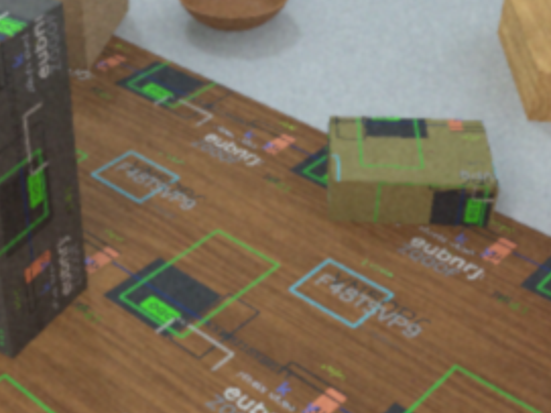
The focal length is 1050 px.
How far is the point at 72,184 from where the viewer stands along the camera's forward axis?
0.521 meters

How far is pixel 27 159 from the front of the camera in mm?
479

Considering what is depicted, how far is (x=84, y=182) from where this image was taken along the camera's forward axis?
648mm

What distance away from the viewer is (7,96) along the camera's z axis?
45.0 centimetres

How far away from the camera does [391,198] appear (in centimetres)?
61.6

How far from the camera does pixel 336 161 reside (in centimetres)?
62.3

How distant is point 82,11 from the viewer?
2.381 ft
